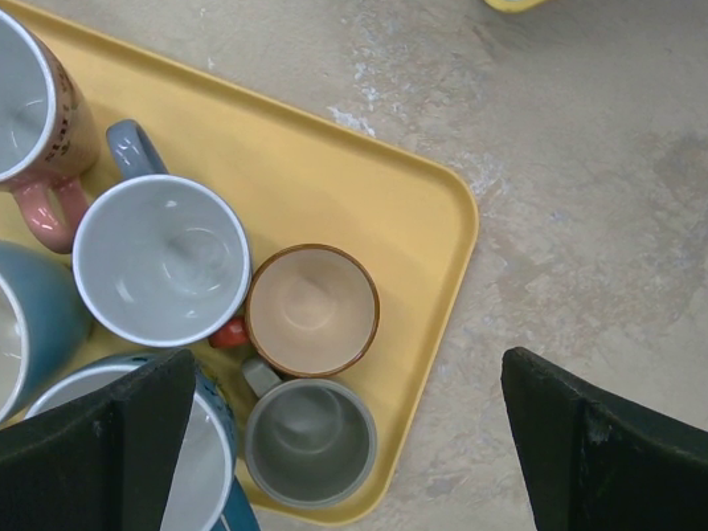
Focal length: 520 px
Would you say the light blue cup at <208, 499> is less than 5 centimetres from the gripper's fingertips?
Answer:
Nope.
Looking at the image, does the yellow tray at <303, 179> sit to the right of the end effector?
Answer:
Nope.
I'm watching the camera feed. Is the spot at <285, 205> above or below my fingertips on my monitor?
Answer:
Above.
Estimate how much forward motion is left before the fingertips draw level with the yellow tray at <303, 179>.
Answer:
About 15.9 centimetres.
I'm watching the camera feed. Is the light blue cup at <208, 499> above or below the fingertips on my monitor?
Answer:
Below.
